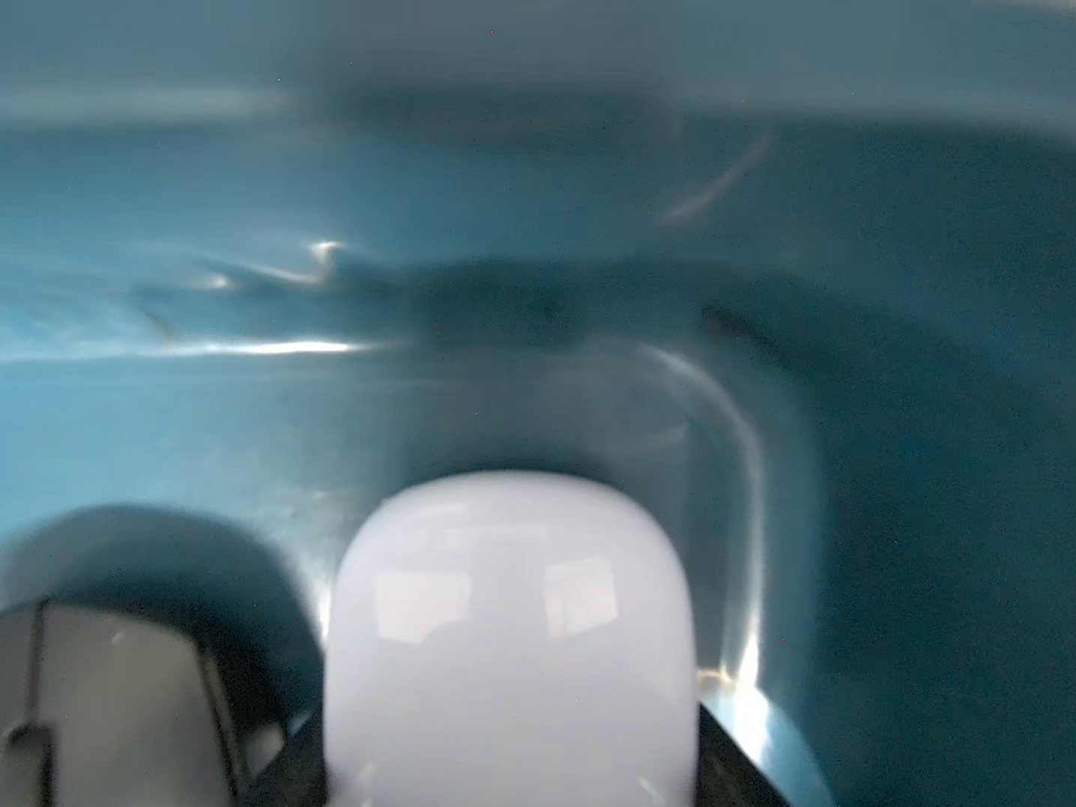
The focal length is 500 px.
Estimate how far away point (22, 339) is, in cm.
7.8
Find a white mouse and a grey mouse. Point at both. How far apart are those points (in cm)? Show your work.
White mouse: at (512, 713), depth: about 7.2 cm
Grey mouse: at (72, 769), depth: about 7.6 cm
Difference in the image plane: about 6.7 cm
Depth difference = 7.6 - 7.2 = 0.4 cm
Distance = sqrt(difference in the image plane^2 + depth difference^2) = sqrt(6.7^2 + 0.4^2) = 6.7 cm
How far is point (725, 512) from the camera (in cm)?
9.2
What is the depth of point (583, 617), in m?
0.073
